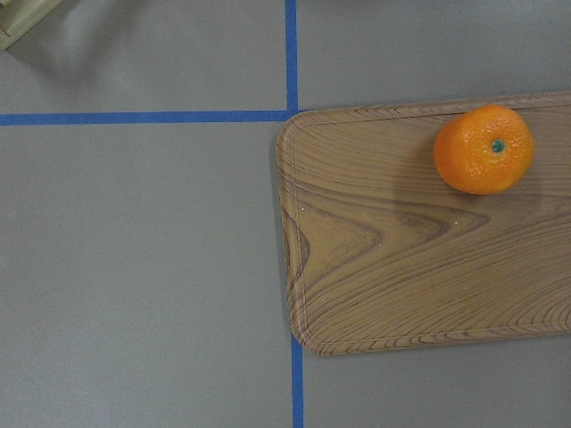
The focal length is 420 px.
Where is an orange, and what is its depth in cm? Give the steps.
Pixel: (484, 149)
Edge pixels: (467, 112), (500, 190)
Size in the image = √((500 − 467)² + (190 − 112)²) = 85 px
True size ≈ 6.4 cm
Distance from the camera = focal length × true size / size in the image = 420 × 6.4 / 85 = 31.6 cm
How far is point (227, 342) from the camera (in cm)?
36.4
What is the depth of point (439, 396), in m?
0.369
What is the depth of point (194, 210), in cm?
36.1
